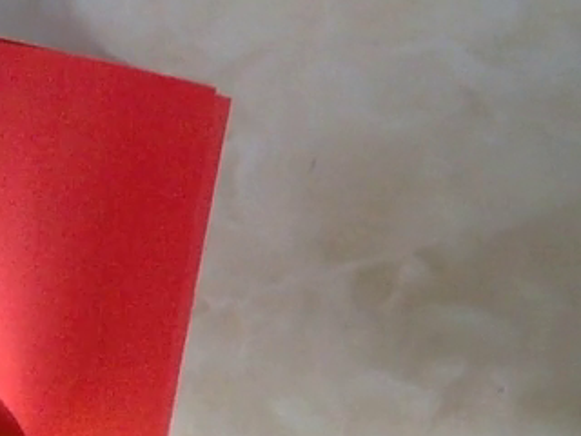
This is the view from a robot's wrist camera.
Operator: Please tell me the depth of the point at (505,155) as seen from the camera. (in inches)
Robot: about 4 in
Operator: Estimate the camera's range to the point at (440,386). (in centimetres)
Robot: about 12 cm
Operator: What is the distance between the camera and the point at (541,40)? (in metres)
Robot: about 0.10 m
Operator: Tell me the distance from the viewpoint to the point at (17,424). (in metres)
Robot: about 0.14 m
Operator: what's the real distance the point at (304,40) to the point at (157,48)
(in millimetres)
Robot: about 36 mm
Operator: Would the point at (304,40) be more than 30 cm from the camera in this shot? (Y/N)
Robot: N
